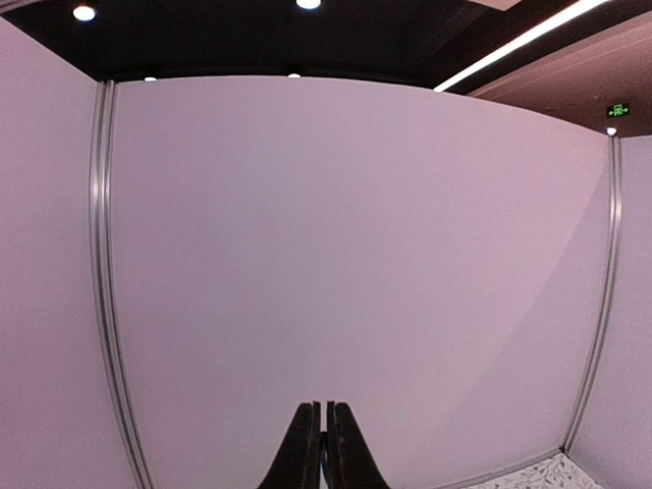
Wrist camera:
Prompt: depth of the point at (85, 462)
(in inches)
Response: 15.9

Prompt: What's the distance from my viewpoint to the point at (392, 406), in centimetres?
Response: 67.2

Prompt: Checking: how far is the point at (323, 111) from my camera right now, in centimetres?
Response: 58.4

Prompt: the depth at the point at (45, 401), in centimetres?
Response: 34.2

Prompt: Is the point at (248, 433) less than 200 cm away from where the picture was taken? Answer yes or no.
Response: yes

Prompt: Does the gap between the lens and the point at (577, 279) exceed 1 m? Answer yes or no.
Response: no

